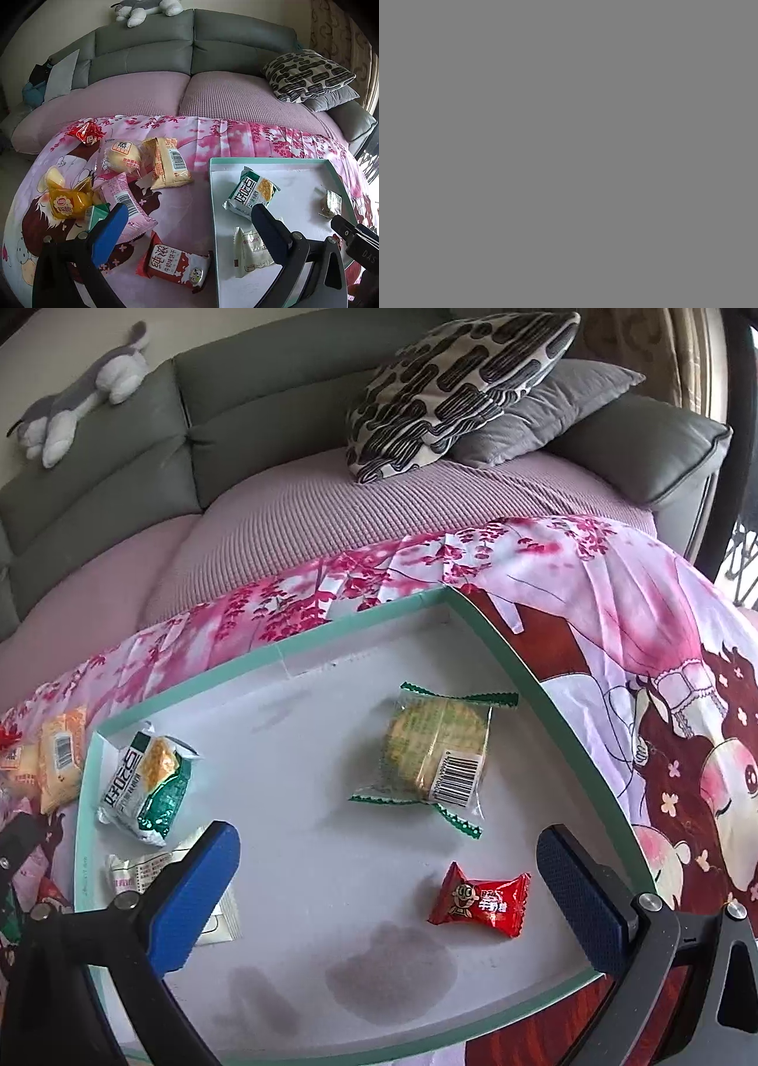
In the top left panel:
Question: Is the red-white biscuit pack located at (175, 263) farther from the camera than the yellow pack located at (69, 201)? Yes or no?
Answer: No.

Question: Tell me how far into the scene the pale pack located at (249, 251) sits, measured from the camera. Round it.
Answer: 13 centimeters.

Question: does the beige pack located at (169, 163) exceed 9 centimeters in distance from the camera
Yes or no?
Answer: Yes.

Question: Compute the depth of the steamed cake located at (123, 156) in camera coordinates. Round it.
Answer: 21 centimeters.

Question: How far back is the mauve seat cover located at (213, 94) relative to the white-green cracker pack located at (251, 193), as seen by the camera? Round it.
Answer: 28 centimeters.

